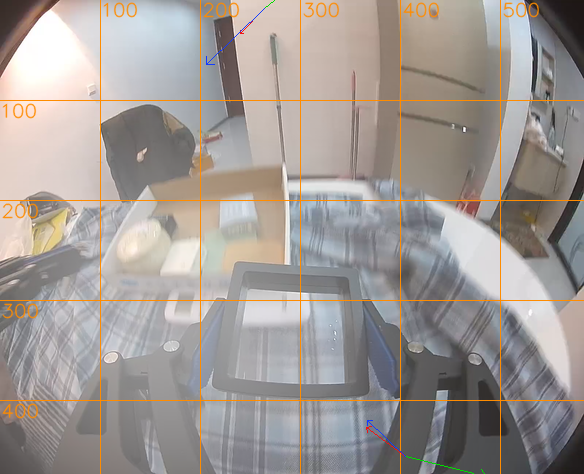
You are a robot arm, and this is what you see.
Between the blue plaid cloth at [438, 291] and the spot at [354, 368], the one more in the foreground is the spot at [354, 368].
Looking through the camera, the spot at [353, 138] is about 4.0 feet away.
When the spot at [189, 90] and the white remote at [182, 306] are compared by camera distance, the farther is the spot at [189, 90].
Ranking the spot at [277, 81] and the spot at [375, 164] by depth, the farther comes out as the spot at [375, 164].
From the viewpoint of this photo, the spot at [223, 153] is 7.9 feet away.
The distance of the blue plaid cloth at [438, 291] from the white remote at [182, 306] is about 0.8 feet.
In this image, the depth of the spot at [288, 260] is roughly 0.7 feet.
